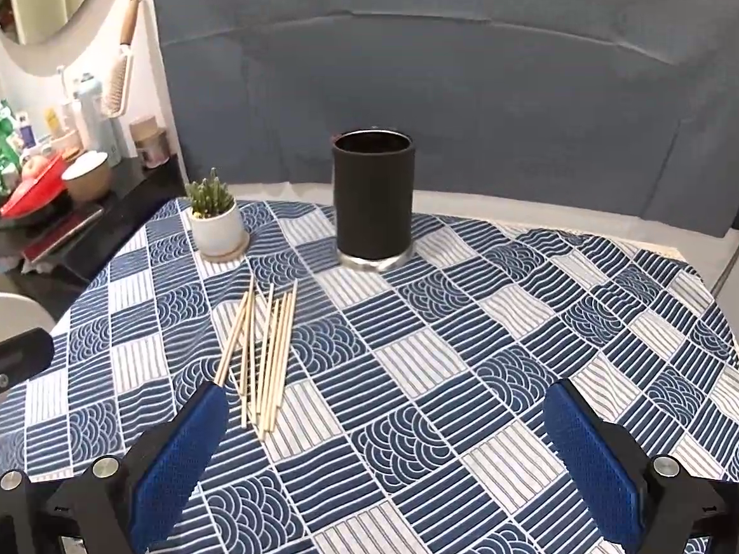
the black holder cup measured width:
3.9 inches
line length the blue-and-white checked cloth seen at (408, 507) to the pale chopstick seen at (228, 352):
10.0 inches
farther one between the black holder cup and the small potted cactus:
the small potted cactus
far object the blue-and-white checked cloth vs the pale chopstick seen at (228, 352):
the pale chopstick
approx. length of the black holder cup:
7.6 inches
